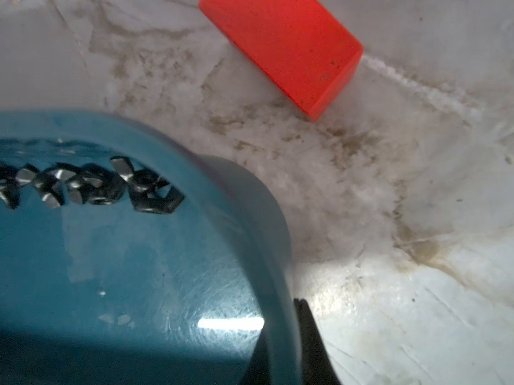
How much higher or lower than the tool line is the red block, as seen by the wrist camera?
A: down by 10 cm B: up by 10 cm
B
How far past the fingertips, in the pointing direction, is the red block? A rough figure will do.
3 cm
